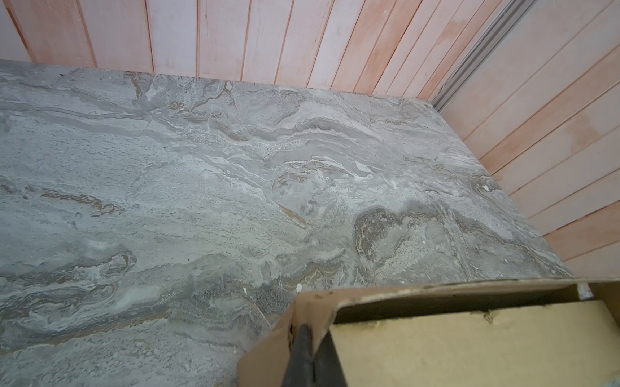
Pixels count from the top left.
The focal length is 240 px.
- Give the depth of point [30, 101] relative to the camera. (in centimeters)
- 29.6 cm
- Point [320, 117] further away than point [60, 129]? Write 1 for yes and 0 for no.
- 1
- how far away is point [201, 163] from the camera in this shot
(in centimeters)
- 33.4 cm
